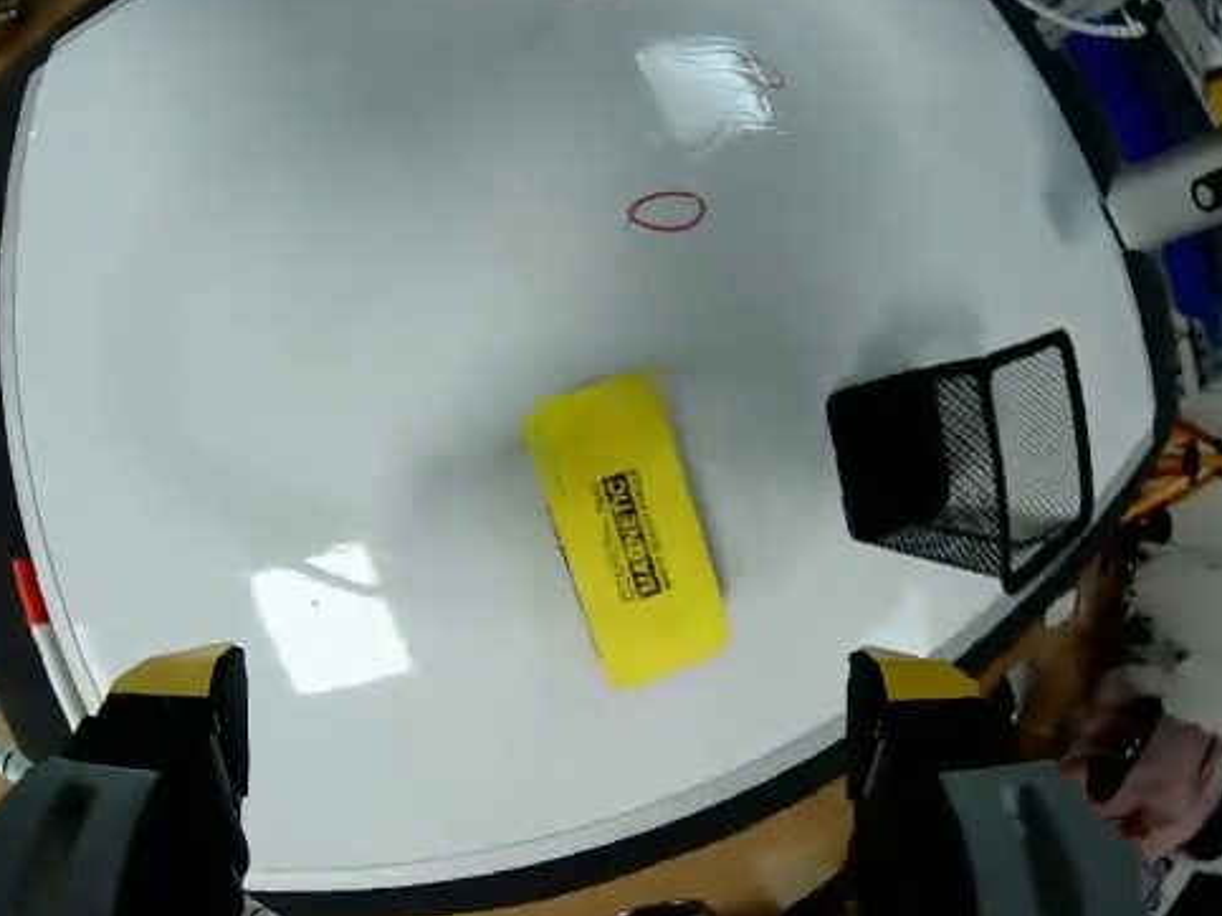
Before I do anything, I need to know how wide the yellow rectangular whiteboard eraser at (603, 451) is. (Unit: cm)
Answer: The yellow rectangular whiteboard eraser at (603, 451): about 4.8 cm.
